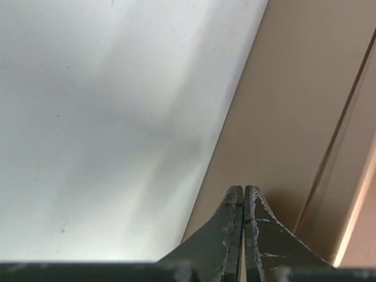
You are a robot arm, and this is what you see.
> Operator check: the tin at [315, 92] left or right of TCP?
right
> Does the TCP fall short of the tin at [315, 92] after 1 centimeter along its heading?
Yes.
